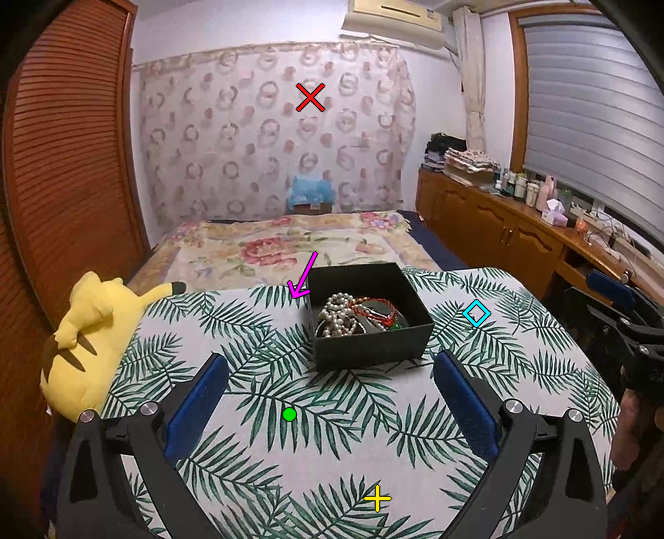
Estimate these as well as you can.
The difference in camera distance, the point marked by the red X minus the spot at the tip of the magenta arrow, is 49.0 in.
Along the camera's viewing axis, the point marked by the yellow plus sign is 6.1 in out.
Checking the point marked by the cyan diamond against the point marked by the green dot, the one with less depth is the point marked by the green dot.
